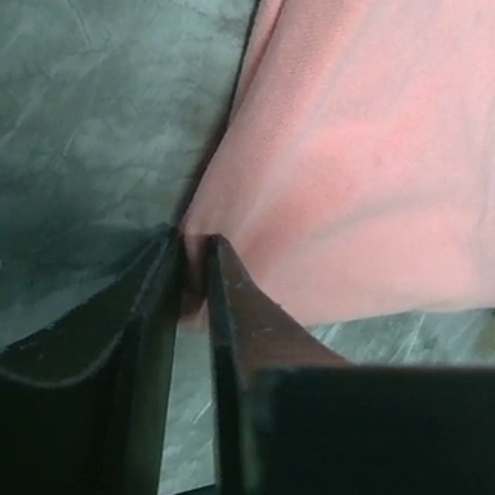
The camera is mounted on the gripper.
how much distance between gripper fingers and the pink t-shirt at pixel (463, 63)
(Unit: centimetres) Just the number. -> 10.2
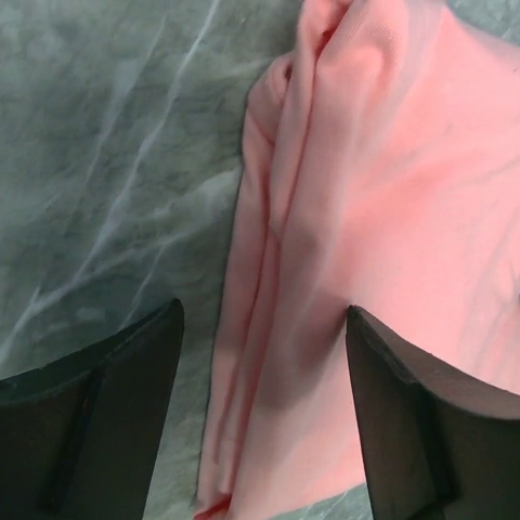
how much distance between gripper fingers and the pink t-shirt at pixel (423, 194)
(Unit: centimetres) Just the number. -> 7.8
